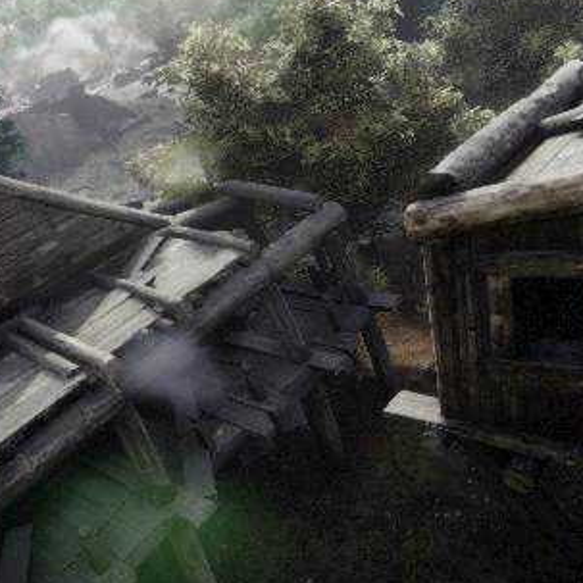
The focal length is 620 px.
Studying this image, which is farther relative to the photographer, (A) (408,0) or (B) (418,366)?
(A) (408,0)

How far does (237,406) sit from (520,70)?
1512 centimetres

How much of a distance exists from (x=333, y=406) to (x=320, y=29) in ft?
31.4

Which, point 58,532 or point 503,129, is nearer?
point 503,129

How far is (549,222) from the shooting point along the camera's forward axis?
619 cm

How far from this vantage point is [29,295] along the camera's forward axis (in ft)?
34.7

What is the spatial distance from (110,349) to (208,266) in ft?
9.01

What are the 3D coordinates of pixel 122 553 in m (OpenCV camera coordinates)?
(-2.59, 3.96, 9.27)

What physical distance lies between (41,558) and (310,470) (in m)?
6.28

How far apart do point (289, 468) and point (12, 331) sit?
708cm

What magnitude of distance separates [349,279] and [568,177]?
28.0 ft

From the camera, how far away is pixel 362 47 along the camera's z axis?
1573cm

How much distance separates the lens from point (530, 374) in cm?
696

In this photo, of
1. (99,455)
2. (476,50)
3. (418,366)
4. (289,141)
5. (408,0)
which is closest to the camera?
(99,455)

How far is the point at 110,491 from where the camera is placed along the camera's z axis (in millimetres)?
10485

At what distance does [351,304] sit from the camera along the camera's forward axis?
14701mm

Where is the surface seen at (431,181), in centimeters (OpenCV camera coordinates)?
(141, -116, 678)

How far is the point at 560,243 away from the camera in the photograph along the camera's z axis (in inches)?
245

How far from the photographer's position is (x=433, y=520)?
1292 cm

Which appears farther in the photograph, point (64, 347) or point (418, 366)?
point (418, 366)

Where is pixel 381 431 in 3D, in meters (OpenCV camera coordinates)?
(1.90, 3.13, 14.77)

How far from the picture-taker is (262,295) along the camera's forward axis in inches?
487

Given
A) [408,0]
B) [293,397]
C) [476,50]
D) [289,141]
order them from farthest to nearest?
[408,0] > [476,50] > [289,141] > [293,397]
